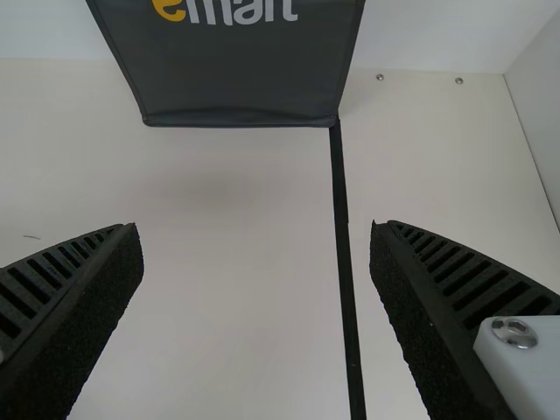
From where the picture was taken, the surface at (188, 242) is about 18 in away.
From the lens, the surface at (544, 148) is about 20 in away.
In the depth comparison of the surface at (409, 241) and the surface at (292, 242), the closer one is the surface at (409, 241).
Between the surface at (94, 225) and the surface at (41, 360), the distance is 17 in.
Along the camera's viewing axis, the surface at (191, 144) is 20 in out.
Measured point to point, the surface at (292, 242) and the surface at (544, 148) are 16 in apart.
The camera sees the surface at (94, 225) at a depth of 18 in.
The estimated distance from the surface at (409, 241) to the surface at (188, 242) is 15 in.
